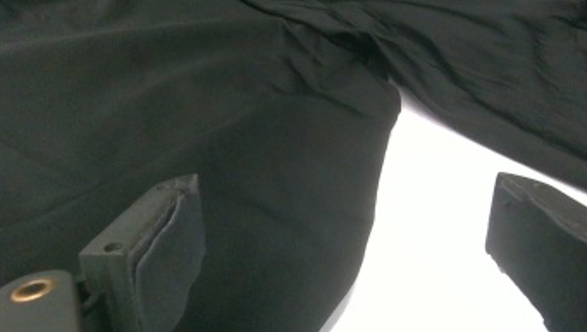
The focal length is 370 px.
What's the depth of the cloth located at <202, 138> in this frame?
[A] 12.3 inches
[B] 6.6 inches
[B]
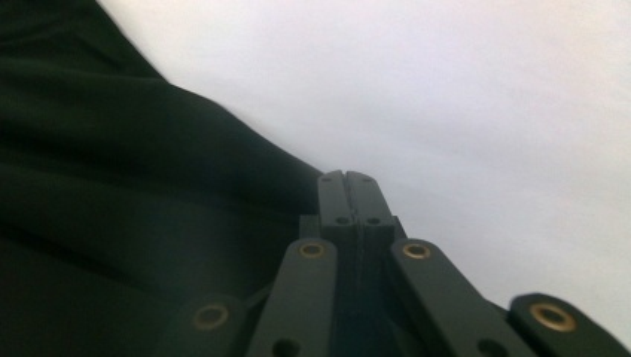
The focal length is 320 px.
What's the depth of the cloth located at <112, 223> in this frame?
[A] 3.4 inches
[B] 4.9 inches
[B]
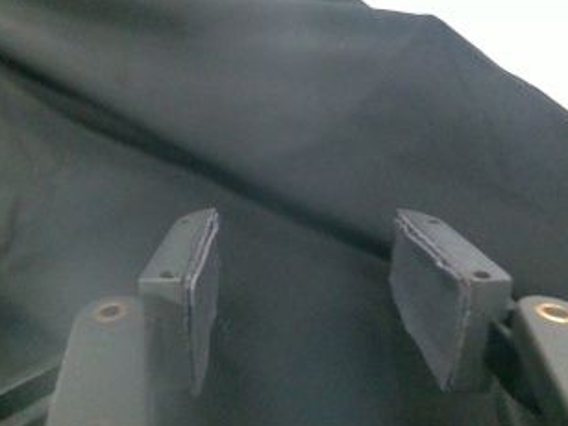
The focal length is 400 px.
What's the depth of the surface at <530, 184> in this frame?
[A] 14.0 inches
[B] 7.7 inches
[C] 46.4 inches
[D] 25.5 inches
[B]
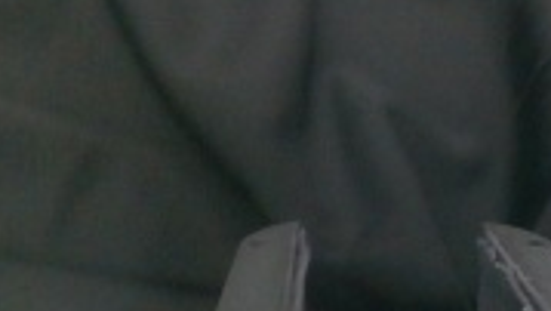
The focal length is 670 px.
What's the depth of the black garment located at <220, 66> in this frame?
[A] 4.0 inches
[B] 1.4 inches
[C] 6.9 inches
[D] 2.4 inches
[C]
